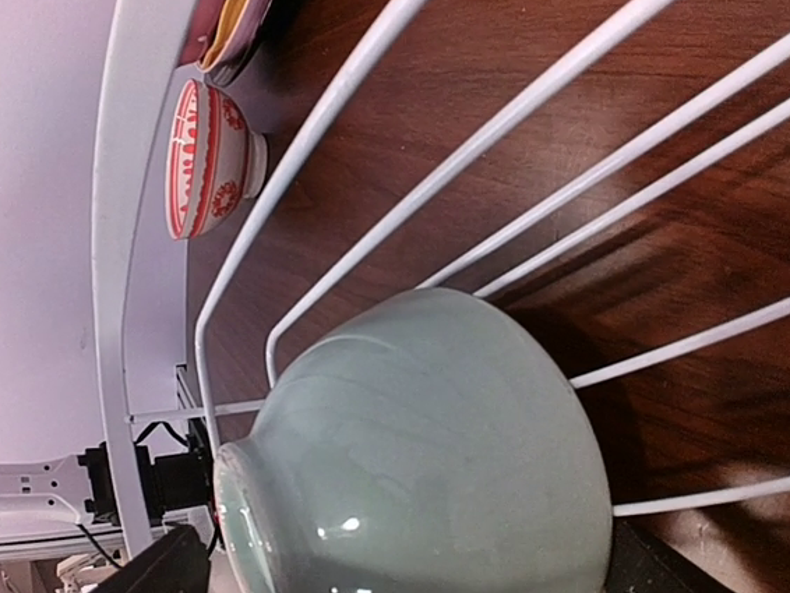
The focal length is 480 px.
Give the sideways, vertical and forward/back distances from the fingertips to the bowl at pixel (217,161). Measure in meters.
Left: 0.113 m / up: 0.063 m / forward: 0.215 m

